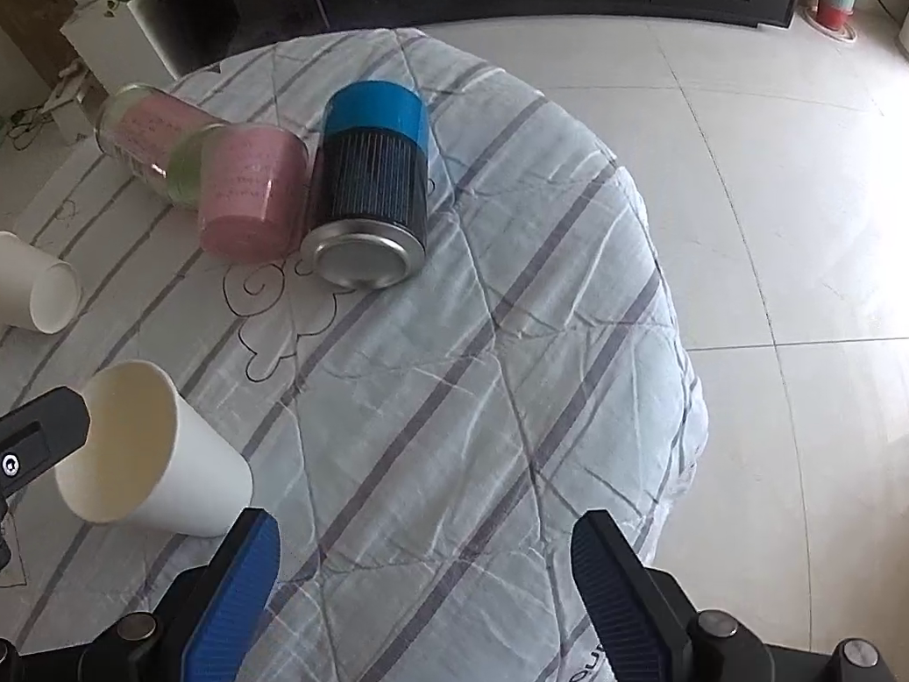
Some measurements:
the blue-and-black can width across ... 6 cm
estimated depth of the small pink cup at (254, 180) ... 28 cm
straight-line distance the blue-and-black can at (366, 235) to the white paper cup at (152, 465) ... 14 cm
